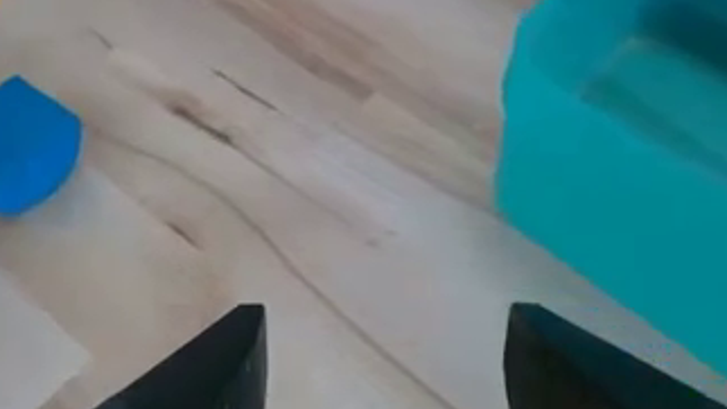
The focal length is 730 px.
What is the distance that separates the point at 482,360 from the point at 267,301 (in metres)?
0.06

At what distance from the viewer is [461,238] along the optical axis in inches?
9.18

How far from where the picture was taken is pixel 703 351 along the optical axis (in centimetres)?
21.2

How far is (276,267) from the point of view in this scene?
0.731 feet

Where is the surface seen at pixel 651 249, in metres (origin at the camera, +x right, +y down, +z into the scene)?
(0.075, 0.012, 0.198)

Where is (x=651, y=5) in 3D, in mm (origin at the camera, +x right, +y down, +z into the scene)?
(104, -72, 274)

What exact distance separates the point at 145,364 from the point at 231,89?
0.345 feet

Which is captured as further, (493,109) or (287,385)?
(493,109)

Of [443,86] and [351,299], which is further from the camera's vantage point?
[443,86]

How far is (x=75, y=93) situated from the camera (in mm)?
256

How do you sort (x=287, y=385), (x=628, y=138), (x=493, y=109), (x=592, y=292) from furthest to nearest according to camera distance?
(x=493, y=109)
(x=592, y=292)
(x=287, y=385)
(x=628, y=138)

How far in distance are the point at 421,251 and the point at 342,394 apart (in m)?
0.05

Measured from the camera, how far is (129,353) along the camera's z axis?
0.669 ft

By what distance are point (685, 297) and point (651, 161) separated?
46mm

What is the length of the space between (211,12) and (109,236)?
10.4cm

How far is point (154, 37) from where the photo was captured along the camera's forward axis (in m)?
0.27

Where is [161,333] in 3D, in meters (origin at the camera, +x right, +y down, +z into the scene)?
(-0.058, 0.037, 0.208)

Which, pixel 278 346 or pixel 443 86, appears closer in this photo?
pixel 278 346

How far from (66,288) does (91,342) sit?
0.065 feet

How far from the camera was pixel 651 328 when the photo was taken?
220 mm

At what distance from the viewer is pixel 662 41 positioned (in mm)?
283

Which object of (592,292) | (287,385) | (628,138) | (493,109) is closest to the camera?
(628,138)

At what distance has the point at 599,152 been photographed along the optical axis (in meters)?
0.19
